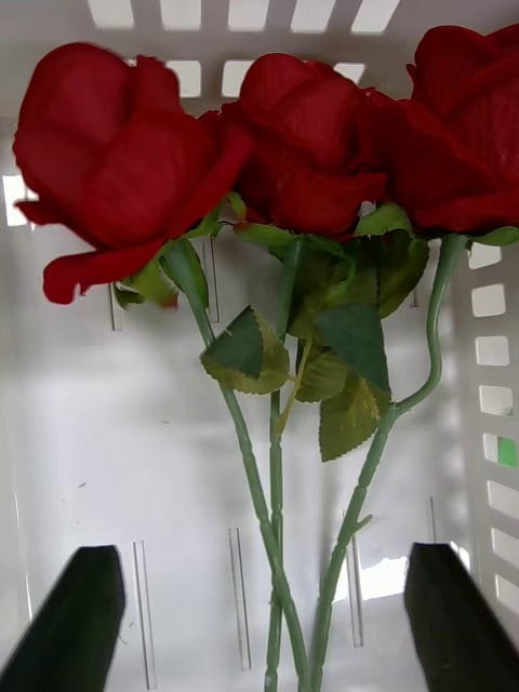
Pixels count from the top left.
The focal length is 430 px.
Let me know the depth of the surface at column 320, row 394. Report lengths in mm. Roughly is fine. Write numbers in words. One hundred eighty-eight millimetres
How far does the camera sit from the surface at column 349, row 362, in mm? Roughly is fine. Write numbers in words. One hundred fifty-one millimetres
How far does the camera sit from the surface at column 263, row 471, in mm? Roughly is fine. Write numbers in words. Two hundred fifteen millimetres
